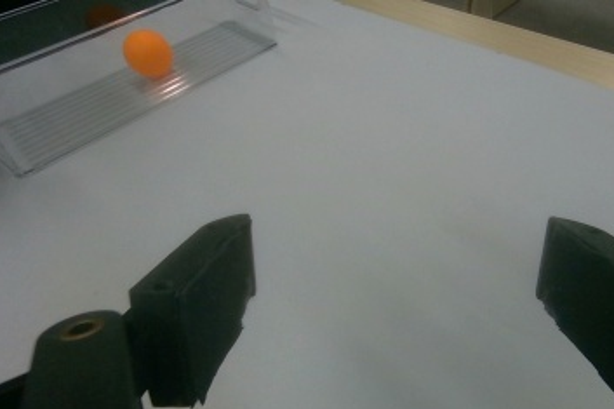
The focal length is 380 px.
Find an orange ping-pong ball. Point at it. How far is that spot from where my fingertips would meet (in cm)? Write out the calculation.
Where the fingertips would meet: pixel (391, 230), depth ≈ 11.2 cm
Orange ping-pong ball: pixel (148, 49), depth ≈ 33.4 cm
Forward = object depth − fingertip depth = 33.4 − 11.2 = 22.2 cm
Right of the fingertips ≈ -19.8 cm
Down from the fingertips ≈ -14.8 cm
Straight-line distance = √(forward² + right² + down²) = √(22.2² + (-19.8)² + (-14.8)²) = 33.2 cm
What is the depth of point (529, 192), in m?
0.239
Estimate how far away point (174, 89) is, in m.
0.345
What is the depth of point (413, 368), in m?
0.177
